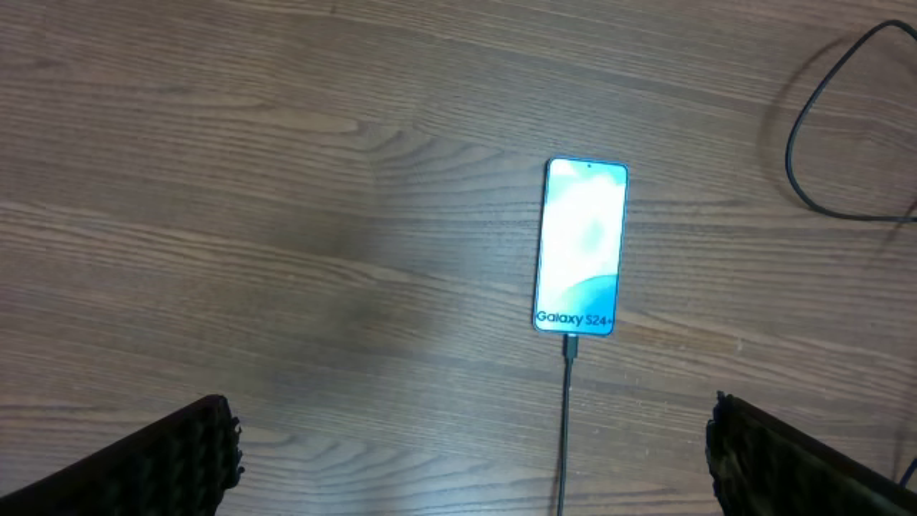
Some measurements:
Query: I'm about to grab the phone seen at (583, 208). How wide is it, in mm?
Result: 74mm
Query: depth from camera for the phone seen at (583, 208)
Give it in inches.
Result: 16.6in
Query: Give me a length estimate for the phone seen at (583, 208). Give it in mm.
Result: 156mm
